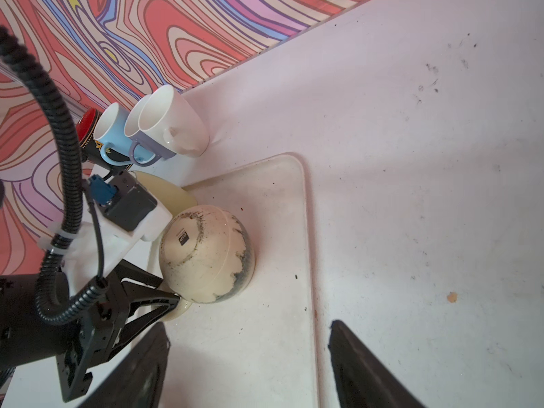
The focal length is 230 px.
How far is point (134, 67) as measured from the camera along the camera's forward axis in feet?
1.713

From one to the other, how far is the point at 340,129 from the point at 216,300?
0.241m

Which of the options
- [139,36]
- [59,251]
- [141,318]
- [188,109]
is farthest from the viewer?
[139,36]

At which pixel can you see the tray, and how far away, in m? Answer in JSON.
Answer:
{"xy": [277, 198], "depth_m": 0.301}

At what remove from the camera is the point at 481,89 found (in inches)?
9.66

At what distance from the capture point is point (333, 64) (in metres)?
0.343

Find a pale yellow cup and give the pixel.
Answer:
(168, 192)

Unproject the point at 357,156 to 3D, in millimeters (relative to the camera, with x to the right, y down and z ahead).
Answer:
(96, -50, 275)

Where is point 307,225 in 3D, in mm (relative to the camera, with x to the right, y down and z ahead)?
(38, 23, 263)

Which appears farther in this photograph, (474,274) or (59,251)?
(474,274)

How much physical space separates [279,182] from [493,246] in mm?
203

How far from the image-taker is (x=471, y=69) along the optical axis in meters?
0.257

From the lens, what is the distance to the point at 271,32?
0.436 meters

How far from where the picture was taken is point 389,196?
0.246m

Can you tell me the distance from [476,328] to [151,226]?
25.4 centimetres

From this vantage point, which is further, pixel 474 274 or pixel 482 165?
pixel 482 165

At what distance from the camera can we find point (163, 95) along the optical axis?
35.3 centimetres

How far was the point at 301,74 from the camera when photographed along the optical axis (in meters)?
0.364

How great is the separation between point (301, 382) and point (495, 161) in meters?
0.250
